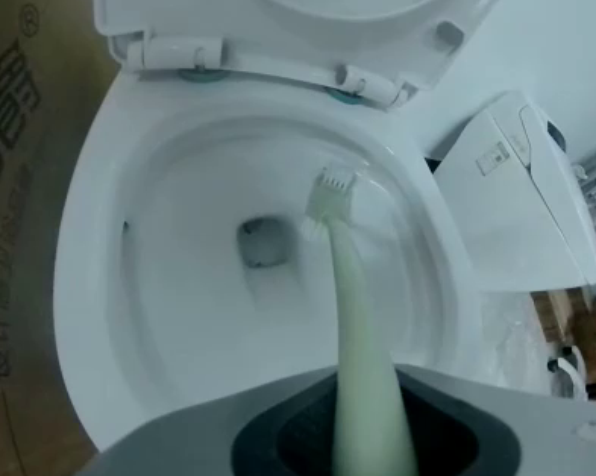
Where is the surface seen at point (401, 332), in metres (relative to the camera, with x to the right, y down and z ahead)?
(0.115, 0.111, 0.231)

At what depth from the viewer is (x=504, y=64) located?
1.276ft

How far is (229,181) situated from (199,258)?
10.3cm

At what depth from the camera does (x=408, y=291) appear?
0.810 feet

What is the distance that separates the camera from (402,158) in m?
0.250

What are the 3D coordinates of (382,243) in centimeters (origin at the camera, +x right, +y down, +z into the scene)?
(11.3, 0.7, 29.1)

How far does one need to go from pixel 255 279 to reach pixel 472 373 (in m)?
0.307

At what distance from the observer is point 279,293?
1.117 feet

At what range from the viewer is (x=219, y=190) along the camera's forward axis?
29.8 centimetres

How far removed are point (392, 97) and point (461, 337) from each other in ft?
0.944

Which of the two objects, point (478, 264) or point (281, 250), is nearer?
point (281, 250)

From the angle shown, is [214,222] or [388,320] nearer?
[388,320]

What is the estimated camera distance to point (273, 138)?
0.925ft

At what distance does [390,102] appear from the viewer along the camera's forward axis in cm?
25.5

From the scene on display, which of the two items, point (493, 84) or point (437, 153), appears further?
point (437, 153)

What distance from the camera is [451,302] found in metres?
0.185

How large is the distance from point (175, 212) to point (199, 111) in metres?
0.107

